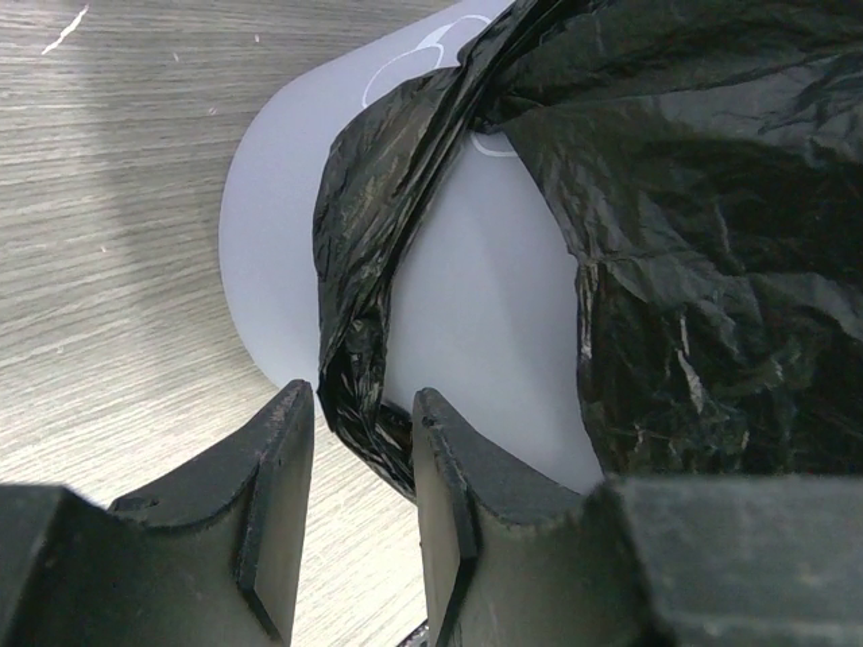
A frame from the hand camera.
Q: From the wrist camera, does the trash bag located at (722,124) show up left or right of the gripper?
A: right
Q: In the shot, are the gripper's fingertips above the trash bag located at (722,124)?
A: No
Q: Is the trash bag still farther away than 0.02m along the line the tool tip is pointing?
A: No
